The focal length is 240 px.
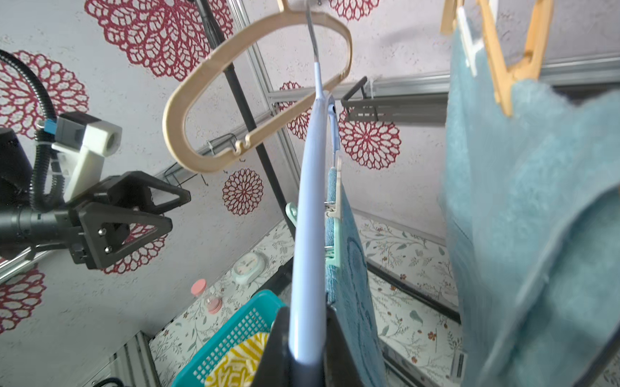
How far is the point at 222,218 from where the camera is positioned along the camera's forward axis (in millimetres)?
876

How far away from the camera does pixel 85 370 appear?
0.684 m

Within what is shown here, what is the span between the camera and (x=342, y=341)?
7.6 centimetres

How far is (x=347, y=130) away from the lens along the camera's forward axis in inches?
29.13

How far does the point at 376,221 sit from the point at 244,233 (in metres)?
0.511

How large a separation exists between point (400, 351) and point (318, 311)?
1.784 ft

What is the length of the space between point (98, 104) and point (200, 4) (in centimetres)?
37.3

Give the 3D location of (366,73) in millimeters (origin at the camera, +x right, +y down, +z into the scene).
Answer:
(139, -277, 586)

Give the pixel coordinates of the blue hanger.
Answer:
(310, 236)

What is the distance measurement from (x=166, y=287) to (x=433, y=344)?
78.3 cm

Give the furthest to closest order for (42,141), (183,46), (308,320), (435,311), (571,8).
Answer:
(183,46)
(435,311)
(571,8)
(42,141)
(308,320)

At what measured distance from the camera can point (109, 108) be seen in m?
0.594

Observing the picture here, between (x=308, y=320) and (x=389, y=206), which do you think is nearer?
(x=308, y=320)

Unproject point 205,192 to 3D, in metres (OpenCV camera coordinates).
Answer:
(-0.358, -0.005, 0.813)

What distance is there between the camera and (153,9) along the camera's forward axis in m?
0.611

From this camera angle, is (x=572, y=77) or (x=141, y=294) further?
(x=141, y=294)

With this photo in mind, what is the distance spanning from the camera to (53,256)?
0.584 metres

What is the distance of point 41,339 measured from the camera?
60.5 centimetres
